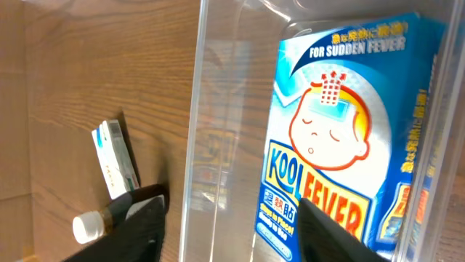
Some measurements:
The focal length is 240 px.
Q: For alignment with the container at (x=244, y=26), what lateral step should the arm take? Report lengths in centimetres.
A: About 1.3 centimetres right, I think.
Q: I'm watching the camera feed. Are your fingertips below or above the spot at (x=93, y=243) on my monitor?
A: In the camera image, the fingertips are above the spot at (x=93, y=243).
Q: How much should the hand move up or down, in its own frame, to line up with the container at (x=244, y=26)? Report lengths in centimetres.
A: Shift 6.7 centimetres up.
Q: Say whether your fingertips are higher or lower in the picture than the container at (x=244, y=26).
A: In the picture, the fingertips appear lower than the container at (x=244, y=26).
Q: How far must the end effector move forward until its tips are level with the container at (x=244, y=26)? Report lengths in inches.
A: Close to 7.5 inches.
